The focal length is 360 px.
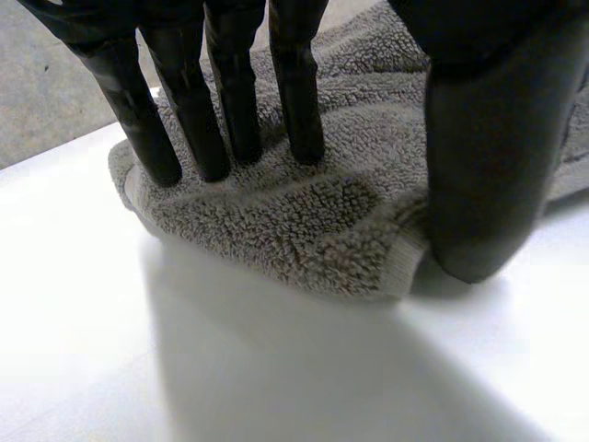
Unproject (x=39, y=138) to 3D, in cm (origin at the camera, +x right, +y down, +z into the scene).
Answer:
(-37.7, -12.6, 52.6)

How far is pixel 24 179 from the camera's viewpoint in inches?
17.68

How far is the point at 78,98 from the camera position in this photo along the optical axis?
20.93 inches

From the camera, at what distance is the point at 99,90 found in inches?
21.27

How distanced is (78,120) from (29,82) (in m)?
0.072

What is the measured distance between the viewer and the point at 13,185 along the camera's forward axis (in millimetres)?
437

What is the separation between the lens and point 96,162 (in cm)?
43.6

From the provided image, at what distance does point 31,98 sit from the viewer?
1.661 ft

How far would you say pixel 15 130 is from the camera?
511 millimetres

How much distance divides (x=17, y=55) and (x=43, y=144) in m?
0.119

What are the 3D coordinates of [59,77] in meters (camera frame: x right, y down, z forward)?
(-0.338, -0.209, 0.512)

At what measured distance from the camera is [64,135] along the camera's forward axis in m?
0.540

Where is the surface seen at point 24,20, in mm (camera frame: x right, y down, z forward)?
(-357, -268, 474)

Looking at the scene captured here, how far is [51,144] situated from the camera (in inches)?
21.09

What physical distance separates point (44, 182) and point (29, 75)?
18.9 centimetres
